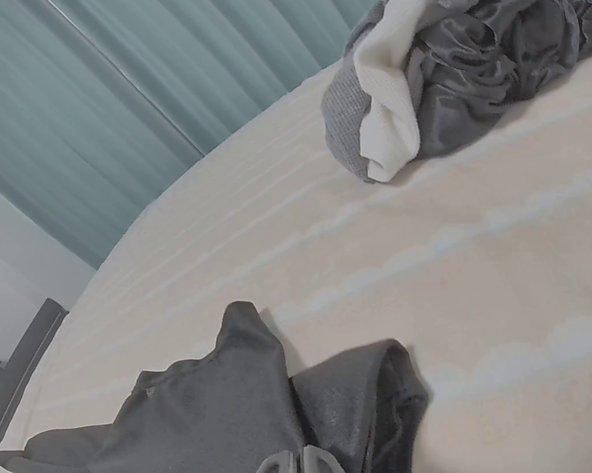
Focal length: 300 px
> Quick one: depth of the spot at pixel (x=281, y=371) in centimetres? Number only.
14.0
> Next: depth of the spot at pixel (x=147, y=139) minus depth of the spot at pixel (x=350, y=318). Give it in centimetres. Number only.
148.6
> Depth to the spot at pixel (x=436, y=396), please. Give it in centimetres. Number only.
9.9
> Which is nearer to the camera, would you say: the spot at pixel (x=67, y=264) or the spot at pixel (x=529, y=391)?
spot at pixel (x=529, y=391)
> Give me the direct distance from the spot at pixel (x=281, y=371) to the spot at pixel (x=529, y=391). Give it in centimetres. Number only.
11.1
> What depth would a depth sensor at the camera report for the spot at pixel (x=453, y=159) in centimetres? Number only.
20.4
